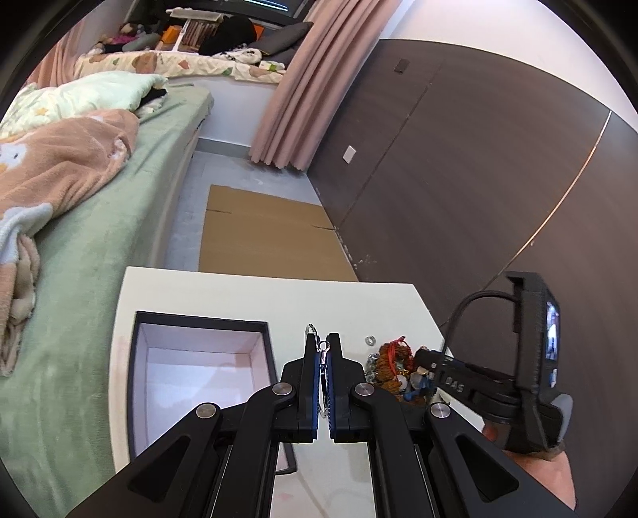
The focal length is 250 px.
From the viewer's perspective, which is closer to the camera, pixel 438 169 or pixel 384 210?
pixel 438 169

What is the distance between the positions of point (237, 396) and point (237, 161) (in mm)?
1632

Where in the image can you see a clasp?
[324, 351]

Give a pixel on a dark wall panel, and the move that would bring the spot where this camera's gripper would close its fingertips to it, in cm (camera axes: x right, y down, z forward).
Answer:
(479, 159), offset (52.0, -42.0, 48.6)

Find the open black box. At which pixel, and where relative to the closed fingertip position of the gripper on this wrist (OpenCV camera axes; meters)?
[199,383], offset (-0.104, 0.057, 0.048)

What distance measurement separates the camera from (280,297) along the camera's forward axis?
0.947 ft

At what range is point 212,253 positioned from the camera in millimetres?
867

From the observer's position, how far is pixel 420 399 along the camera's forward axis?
24.0cm

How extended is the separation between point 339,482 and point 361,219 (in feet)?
3.610

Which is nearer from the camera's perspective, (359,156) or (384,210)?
(384,210)

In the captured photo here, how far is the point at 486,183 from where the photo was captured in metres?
0.602

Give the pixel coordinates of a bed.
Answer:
(80, 239)

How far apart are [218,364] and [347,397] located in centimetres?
16.2

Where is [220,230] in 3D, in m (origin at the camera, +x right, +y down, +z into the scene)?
(-0.427, -0.200, 0.970)

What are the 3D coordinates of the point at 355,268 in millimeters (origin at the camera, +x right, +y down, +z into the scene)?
(163, -41, 1158)

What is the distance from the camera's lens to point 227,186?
1.212 meters

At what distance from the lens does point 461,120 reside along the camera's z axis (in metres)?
0.654

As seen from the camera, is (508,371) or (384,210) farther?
(384,210)

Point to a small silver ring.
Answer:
[370, 340]

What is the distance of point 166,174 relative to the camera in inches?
17.40

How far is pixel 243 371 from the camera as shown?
0.206 meters

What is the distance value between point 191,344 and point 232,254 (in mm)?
776
